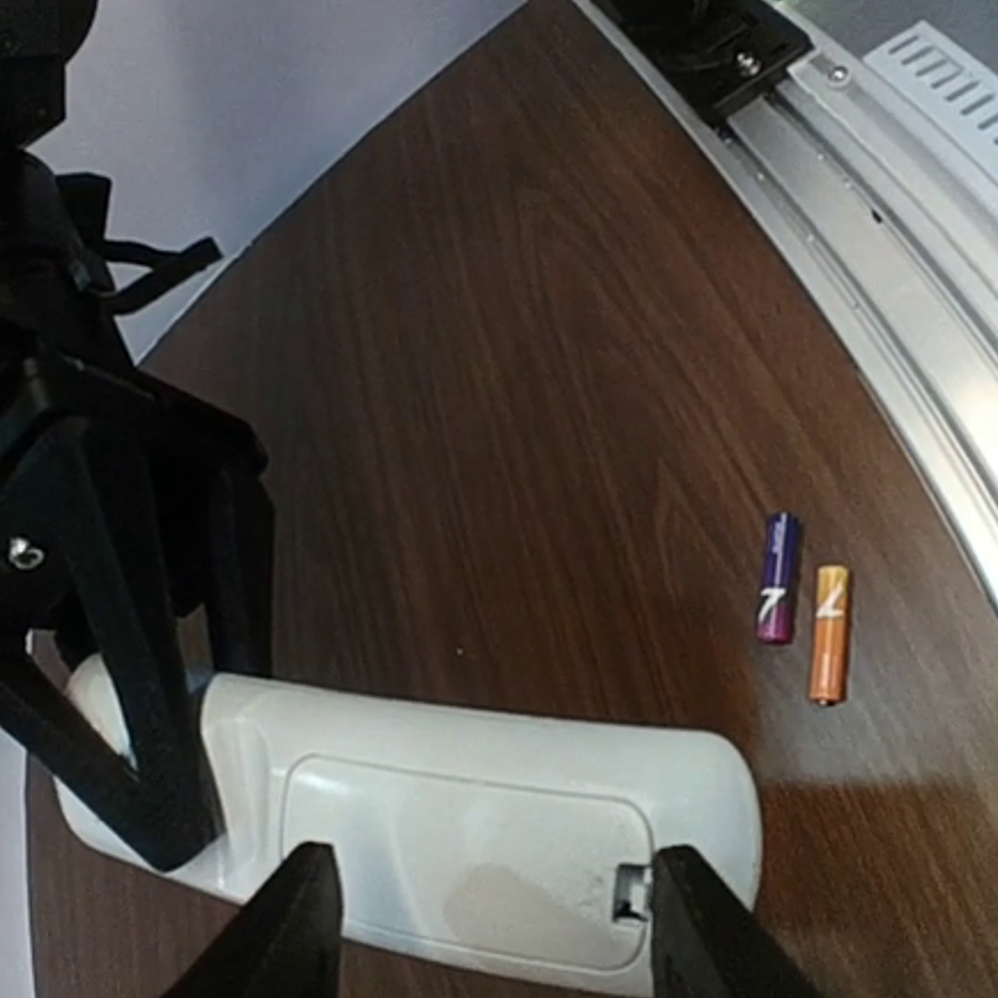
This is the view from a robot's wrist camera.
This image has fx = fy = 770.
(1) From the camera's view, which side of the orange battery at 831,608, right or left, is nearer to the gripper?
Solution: Left
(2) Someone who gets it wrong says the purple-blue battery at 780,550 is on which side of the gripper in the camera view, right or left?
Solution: Left
